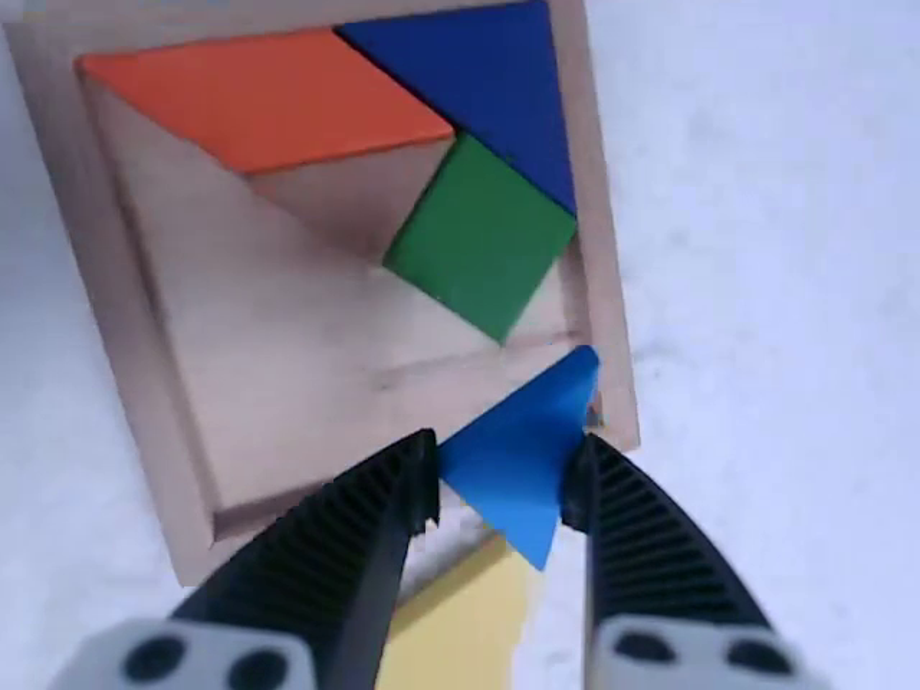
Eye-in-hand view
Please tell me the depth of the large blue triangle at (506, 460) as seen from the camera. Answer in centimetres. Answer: 12.4
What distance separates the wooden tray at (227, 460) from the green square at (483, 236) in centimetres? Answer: 8.0
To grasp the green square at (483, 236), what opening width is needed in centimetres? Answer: 3.5
